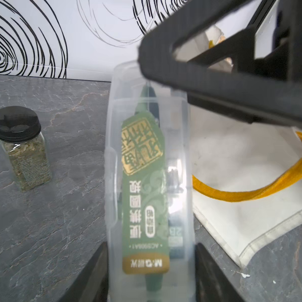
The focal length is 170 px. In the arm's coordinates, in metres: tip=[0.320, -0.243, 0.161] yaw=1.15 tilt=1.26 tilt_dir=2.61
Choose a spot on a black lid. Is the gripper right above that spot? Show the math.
Black lid: at (16, 123)
Spot straight below the gripper: (153, 248)
Gap right in the picture ≈ -0.135 m
Gap up in the picture ≈ 0.115 m
Picture right, in the arm's axes = (cos(yaw), sin(yaw)) = (cos(1.15), sin(1.15)) = (0.408, 0.913)
Picture up, in the arm's axes = (-sin(yaw), cos(yaw)) = (-0.913, 0.408)
Move = gap right × picture right + gap up × picture up = -0.135 × (0.408, 0.913) + 0.115 × (-0.913, 0.408) = (-0.160, -0.076) m
Target = tip + move = (0.320, -0.243) + (-0.160, -0.076) = (0.160, -0.319) m
Distance to move = √((-0.160)² + (-0.076)²) = 0.177 m
Lined up (within 0.02 m)? 0.177 ≥ 0.02, so no
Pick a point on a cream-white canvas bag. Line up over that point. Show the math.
Cream-white canvas bag: at (239, 162)
Spot straight below the gripper: (153, 248)
Gap right in the picture ≈ 0.166 m
Gap up in the picture ≈ 0.150 m
Picture right, in the arm's axes = (cos(yaw), sin(yaw)) = (cos(1.15), sin(1.15)) = (0.408, 0.913)
Picture up, in the arm's axes = (-sin(yaw), cos(yaw)) = (-0.913, 0.408)
Move = gap right × picture right + gap up × picture up = 0.166 × (0.408, 0.913) + 0.150 × (-0.913, 0.408) = (-0.069, 0.213) m
Target = tip + move = (0.320, -0.243) + (-0.069, 0.213) = (0.251, -0.030) m
Distance to move = √((-0.069)² + 0.213²) = 0.224 m
Lined up before the move (within 0.02 m)? 0.224 ≥ 0.02, so no
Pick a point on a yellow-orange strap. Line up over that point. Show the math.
Yellow-orange strap: at (278, 189)
Spot straight below the gripper: (153, 248)
Gap right in the picture ≈ 0.154 m
Gap up in the picture ≈ 0.074 m
Picture right, in the arm's axes = (cos(yaw), sin(yaw)) = (cos(1.15), sin(1.15)) = (0.408, 0.913)
Picture up, in the arm's axes = (-sin(yaw), cos(yaw)) = (-0.913, 0.408)
Move = gap right × picture right + gap up × picture up = 0.154 × (0.408, 0.913) + 0.074 × (-0.913, 0.408) = (-0.005, 0.171) m
Target = tip + move = (0.320, -0.243) + (-0.005, 0.171) = (0.315, -0.072) m
Distance to move = √((-0.005)² + 0.171²) = 0.171 m
Lined up before the move (within 0.02 m)? 0.171 ≥ 0.02, so no
